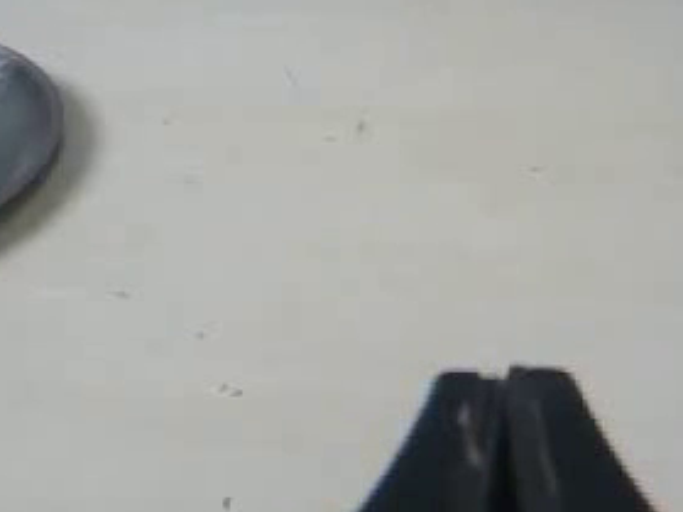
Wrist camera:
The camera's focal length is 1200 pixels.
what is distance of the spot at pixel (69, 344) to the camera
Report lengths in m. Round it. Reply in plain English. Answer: Around 0.45 m.
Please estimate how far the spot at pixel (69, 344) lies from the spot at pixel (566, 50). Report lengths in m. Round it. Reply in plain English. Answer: 0.29 m or so.
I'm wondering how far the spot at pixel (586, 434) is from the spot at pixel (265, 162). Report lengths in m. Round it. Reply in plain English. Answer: approx 0.44 m
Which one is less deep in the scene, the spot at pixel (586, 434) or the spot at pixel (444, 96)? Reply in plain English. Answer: Should be the spot at pixel (586, 434).
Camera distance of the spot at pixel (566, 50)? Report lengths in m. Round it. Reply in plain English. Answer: Maybe 0.60 m.
